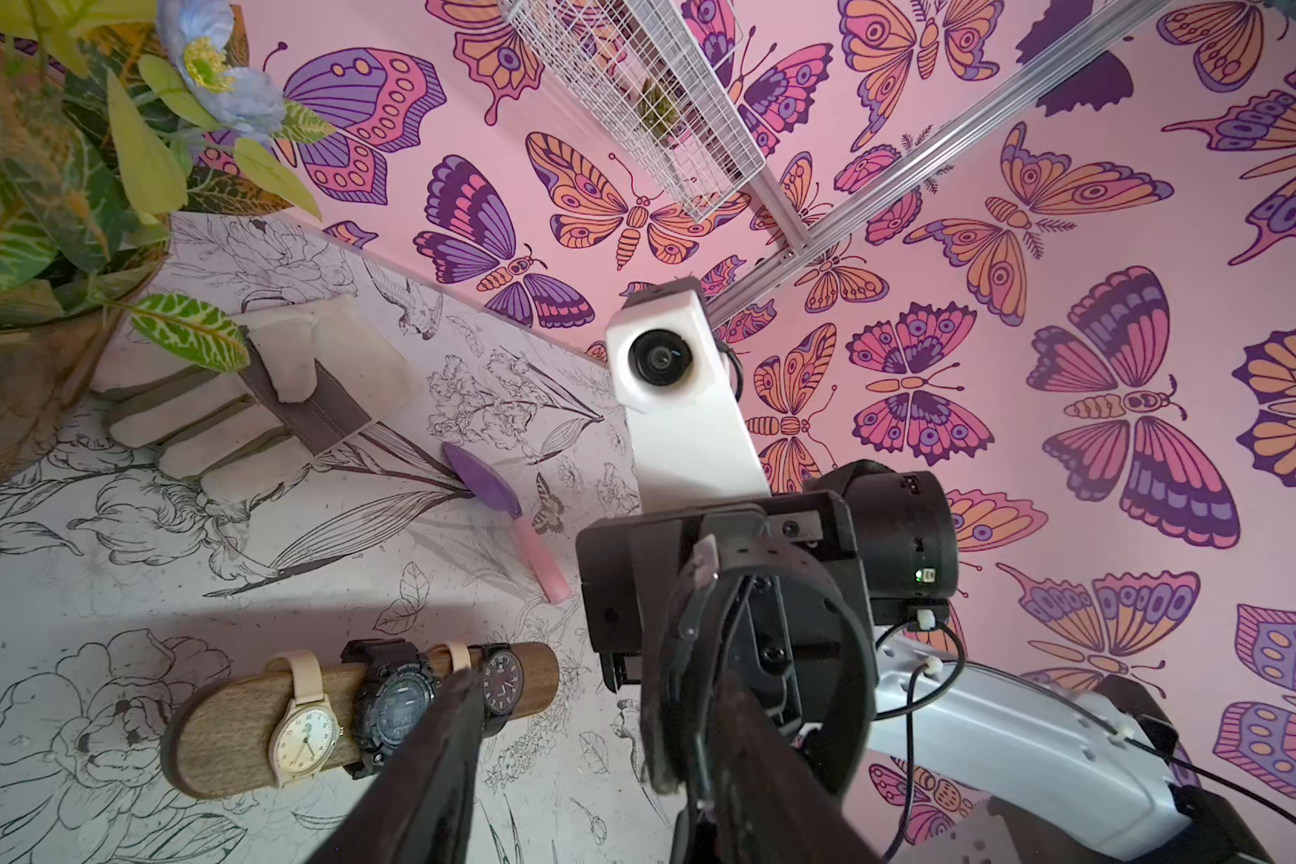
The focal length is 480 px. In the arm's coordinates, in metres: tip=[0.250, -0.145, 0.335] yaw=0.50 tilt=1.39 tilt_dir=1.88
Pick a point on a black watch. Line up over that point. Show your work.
Black watch: at (504, 679)
Going straight down, the gripper lands: below the image
Gap right in the image ≈ 0.145 m
Gap up in the image ≈ 0.110 m
Image right, in the arm's axes = (cos(yaw), sin(yaw)) = (cos(0.50), sin(0.50)) = (0.878, 0.479)
Image up, in the arm's axes = (-sin(yaw), cos(yaw)) = (-0.479, 0.878)
Move = gap right * image right + gap up * image up = 0.145 * (0.878, 0.479) + 0.110 * (-0.479, 0.878) = (0.075, 0.166) m
New position = tip + move = (0.250, -0.145) + (0.075, 0.166) = (0.325, 0.021) m
Length of the move = sqrt(0.075^2 + 0.166^2) = 0.182 m
Lined up before the move (within 0.02 m)? 0.182 >= 0.02, so no
